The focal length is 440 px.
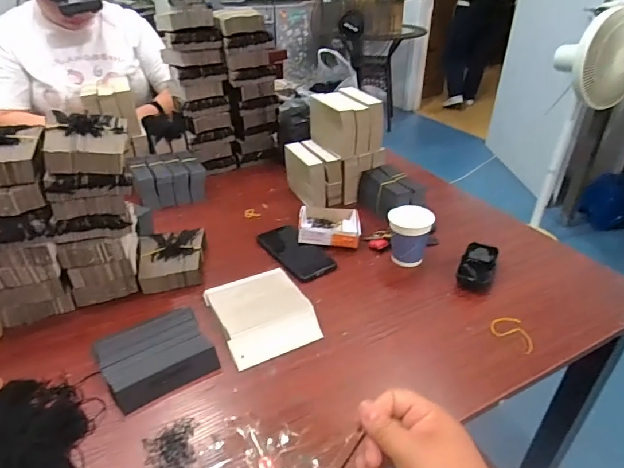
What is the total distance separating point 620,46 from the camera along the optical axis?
138.3 cm

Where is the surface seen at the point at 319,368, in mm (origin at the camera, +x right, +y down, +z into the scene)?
(10, 179, 584)

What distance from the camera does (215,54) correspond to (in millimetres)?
961

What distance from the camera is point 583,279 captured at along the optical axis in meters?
0.721

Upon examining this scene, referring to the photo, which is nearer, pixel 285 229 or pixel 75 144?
pixel 75 144

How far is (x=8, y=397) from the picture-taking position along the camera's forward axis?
1.724ft

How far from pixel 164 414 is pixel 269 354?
0.146 m

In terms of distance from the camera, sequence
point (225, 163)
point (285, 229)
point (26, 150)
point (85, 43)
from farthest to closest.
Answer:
point (85, 43) → point (225, 163) → point (285, 229) → point (26, 150)

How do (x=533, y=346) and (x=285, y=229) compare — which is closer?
(x=533, y=346)

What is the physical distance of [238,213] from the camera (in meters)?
0.931

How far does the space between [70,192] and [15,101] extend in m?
0.859

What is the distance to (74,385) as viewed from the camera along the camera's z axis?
556 millimetres

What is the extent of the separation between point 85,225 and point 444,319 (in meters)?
0.546

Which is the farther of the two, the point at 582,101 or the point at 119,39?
the point at 582,101

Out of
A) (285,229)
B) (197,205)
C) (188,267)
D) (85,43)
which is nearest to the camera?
(188,267)

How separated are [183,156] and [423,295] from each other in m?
0.653

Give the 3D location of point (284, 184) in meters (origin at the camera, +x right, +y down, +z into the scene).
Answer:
(-0.064, -0.117, 1.034)

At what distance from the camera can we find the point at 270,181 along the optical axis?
3.463ft

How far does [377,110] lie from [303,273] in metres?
0.365

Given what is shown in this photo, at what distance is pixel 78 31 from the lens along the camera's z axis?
1.231 metres

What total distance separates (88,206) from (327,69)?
73.3cm

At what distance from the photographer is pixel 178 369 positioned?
1.837ft

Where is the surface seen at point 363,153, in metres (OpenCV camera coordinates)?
(0.108, -0.168, 0.910)
